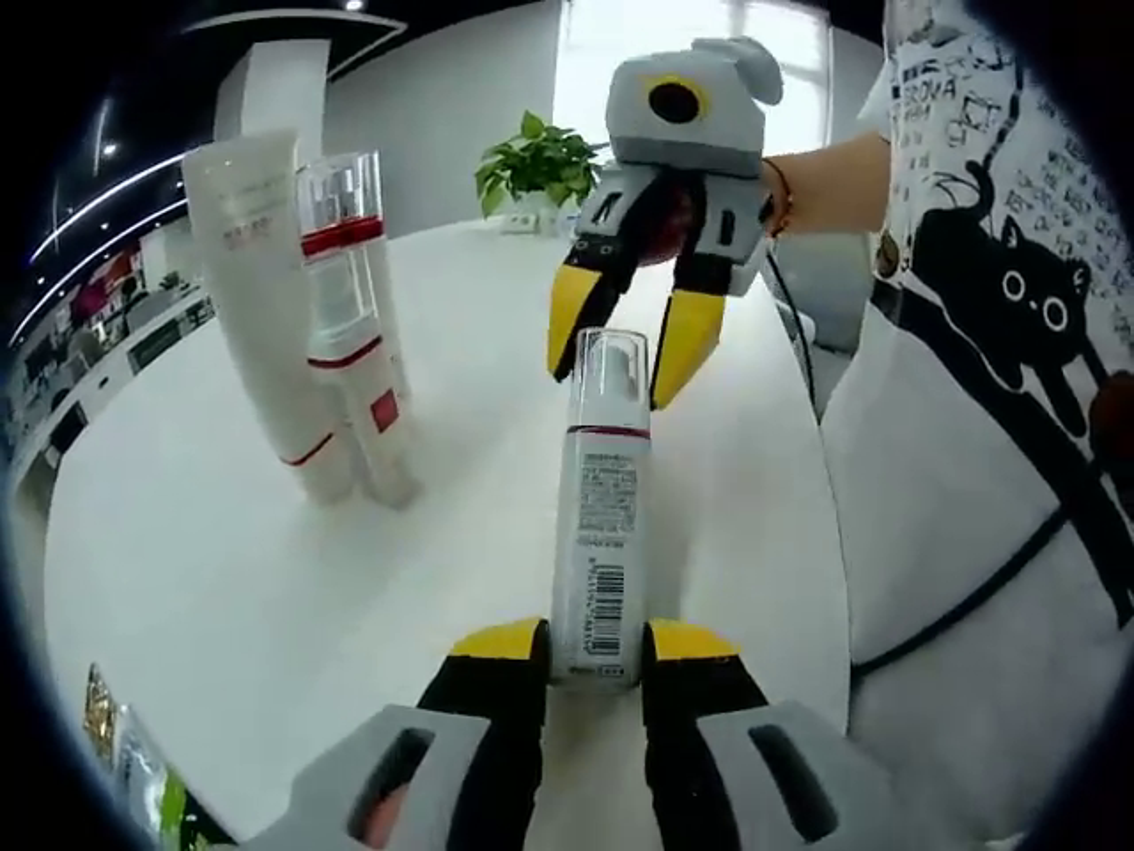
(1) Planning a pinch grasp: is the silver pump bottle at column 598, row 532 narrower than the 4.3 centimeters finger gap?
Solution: yes
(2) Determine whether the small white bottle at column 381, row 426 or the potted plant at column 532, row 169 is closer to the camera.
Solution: the small white bottle
